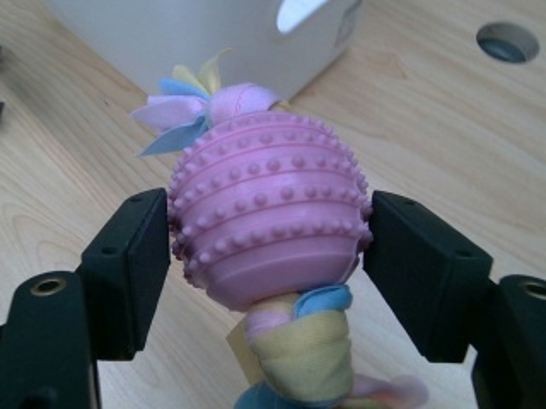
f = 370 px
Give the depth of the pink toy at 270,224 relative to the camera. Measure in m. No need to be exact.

0.08 m

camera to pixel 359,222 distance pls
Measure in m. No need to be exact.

0.09 m

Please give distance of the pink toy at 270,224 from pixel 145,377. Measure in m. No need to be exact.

0.18 m

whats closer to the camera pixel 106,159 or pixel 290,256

Pixel 290,256

